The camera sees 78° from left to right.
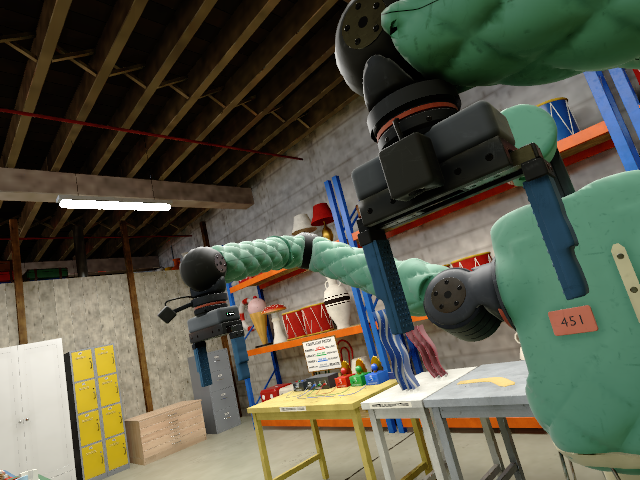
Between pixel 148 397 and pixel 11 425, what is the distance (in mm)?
1962

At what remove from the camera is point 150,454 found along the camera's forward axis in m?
5.721

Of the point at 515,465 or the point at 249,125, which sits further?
the point at 249,125

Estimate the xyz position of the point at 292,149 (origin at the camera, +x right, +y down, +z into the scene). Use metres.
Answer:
(-0.444, -1.461, 6.396)

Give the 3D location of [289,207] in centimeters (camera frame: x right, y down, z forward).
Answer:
(-49.9, -53.1, 648.1)

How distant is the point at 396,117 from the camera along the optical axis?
27.8cm

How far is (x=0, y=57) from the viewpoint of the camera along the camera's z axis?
354.7 centimetres

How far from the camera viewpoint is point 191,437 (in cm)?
617.2

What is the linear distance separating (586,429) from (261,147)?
5.580 m

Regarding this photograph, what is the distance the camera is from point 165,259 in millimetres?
9819

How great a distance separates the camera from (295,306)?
643.3 centimetres

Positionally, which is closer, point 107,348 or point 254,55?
point 254,55

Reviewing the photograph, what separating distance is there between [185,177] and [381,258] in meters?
6.494

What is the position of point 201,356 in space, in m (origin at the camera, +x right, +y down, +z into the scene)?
(-0.233, 0.229, 0.780)

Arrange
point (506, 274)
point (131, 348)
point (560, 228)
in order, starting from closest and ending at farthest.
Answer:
point (560, 228) < point (506, 274) < point (131, 348)

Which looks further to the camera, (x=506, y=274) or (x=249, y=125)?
(x=249, y=125)

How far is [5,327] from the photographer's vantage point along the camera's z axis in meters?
5.698

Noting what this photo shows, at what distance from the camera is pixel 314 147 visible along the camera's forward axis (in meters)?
6.040

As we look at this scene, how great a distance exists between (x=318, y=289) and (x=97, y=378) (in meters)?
3.482

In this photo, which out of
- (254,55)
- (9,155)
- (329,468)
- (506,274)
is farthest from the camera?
(9,155)

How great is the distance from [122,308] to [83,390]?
5.045 ft

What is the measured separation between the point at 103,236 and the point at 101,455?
150.91 inches

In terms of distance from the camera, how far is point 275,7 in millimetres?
3747
